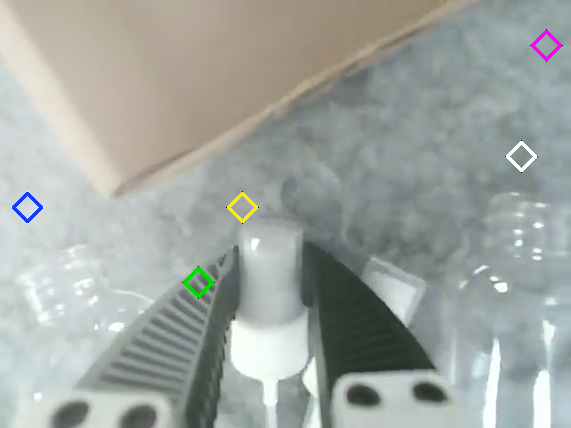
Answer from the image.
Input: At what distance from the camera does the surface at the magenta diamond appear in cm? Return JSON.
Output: {"value_cm": 10.8}
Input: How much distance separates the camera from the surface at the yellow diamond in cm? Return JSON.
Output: {"value_cm": 12.9}
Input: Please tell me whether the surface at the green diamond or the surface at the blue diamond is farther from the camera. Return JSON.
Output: {"value": "surface at the blue diamond"}
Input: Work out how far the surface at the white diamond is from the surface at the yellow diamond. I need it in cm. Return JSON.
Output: {"value_cm": 8.4}
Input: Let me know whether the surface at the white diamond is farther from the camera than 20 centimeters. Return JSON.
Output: {"value": false}
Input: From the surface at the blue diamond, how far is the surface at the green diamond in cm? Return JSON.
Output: {"value_cm": 7.0}
